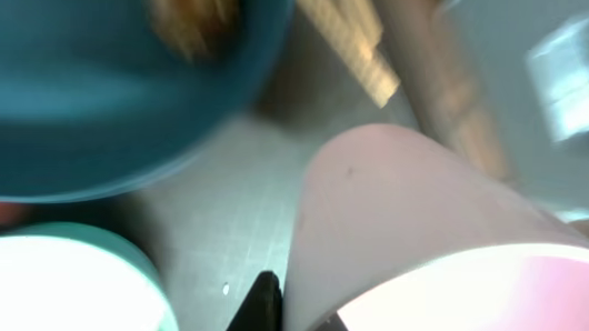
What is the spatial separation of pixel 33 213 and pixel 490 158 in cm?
28.1

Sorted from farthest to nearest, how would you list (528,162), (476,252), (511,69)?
(528,162), (511,69), (476,252)

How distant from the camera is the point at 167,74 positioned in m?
0.191

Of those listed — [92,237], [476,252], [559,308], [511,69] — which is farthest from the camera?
[511,69]

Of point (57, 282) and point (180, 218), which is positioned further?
point (180, 218)

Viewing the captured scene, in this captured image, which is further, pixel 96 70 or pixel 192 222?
pixel 192 222

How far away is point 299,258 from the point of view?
81 millimetres

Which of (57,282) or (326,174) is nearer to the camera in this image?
(326,174)

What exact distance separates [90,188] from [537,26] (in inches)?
8.51

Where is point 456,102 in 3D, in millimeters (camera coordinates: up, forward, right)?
(42, 241, 107)

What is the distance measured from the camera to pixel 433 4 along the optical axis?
0.223 m

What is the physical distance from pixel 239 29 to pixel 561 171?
194 mm

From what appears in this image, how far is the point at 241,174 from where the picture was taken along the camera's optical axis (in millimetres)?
212

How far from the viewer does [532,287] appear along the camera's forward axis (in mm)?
98

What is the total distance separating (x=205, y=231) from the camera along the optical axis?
21.3 cm

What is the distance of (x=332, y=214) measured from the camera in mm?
83

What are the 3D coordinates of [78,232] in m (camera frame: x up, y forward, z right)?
(-0.032, 0.169, -0.103)

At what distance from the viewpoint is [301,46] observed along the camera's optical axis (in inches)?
8.17

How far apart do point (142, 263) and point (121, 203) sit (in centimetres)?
3.8

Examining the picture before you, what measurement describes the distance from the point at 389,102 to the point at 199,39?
0.395 feet

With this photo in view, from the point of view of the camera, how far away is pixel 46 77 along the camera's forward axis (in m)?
0.177

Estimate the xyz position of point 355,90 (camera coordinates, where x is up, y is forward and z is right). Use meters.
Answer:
(0.046, 0.220, 0.037)

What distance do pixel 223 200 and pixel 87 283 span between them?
8.2 centimetres
